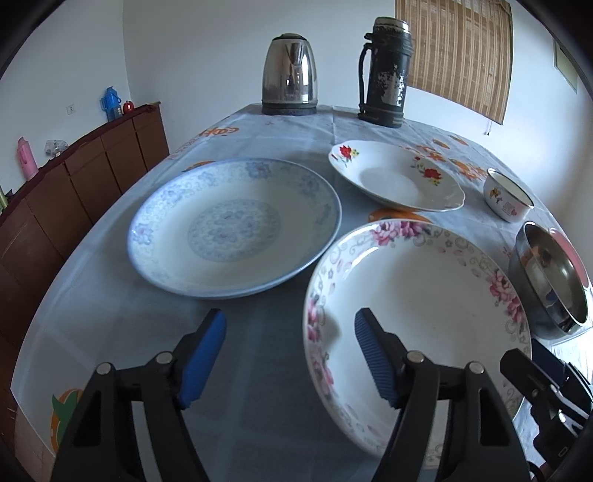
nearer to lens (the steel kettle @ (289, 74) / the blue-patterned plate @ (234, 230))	the blue-patterned plate
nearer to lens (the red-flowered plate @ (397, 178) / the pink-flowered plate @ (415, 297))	the pink-flowered plate
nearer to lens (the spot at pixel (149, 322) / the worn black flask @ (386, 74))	the spot at pixel (149, 322)
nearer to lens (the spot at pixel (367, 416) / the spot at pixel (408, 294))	the spot at pixel (367, 416)
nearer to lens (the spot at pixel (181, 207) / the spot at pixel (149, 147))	the spot at pixel (181, 207)
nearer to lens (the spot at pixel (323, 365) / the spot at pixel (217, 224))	the spot at pixel (323, 365)
